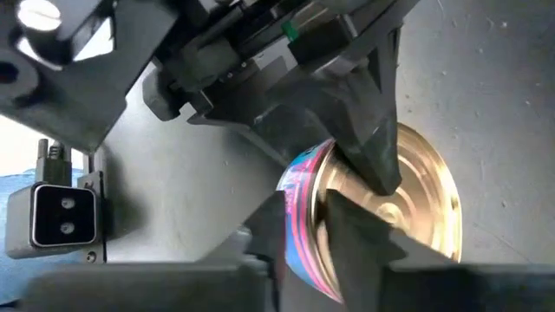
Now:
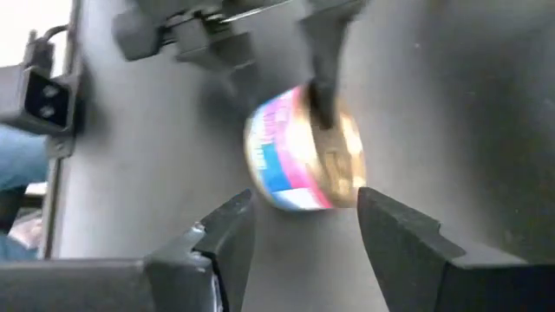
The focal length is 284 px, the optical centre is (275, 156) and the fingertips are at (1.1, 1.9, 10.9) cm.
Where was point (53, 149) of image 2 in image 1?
[86, 263]
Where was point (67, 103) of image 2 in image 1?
[92, 209]
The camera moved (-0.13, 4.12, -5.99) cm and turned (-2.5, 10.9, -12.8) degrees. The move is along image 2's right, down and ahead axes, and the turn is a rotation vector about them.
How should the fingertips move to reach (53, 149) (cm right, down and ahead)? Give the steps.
Match in image 1: (86, 263)
Lens distortion: small
Without the rotation = (86, 263) rotated by (2.5, -10.9, 12.8) degrees = (-23, 208)
Disparity in x = -23 − 53 = -76 px
Pixels from centre = -23 − 275 = -298 px
Depth = (focal length × move right − pixels from centre × move ahead) ÷ disparity = (284 × (-0.13) − (-298) × (-5.99)) ÷ (-76) = (-36.92 − 1785.02) ÷ (-76) = -1821.94 ÷ (-76) = 24.0 cm
Right of the camera ≈ -19.1 cm
Down from the camera ≈ -0.6 cm
Offset = (right, down, depth) − fingertips = (-19.1, -0.6, 24.0) − (1.1, 1.9, 10.9) = (-20.2, -2.5, 13.1) cm
Between the fingers? no
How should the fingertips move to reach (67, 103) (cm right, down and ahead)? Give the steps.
Match in image 1: (92, 209)
Lens distortion: small
Without the rotation = (92, 209) rotated by (2.5, -10.9, 12.8) degrees = (-2, 149)
Disparity in x = -2 − 67 = -69 px
Pixels from centre = -2 − 275 = -277 px
Depth = (focal length × move right − pixels from centre × move ahead) ÷ disparity = (284 × (-0.13) − (-277) × (-5.99)) ÷ (-69) = (-36.92 − 1659.23) ÷ (-69) = -1696.15 ÷ (-69) = 24.6 cm
Right of the camera ≈ -18.4 cm
Down from the camera ≈ -4.7 cm
Offset = (right, down, depth) − fingertips = (-18.4, -4.7, 24.6) − (1.1, 1.9, 10.9) = (-19.5, -6.6, 13.7) cm
Between the fingers? no
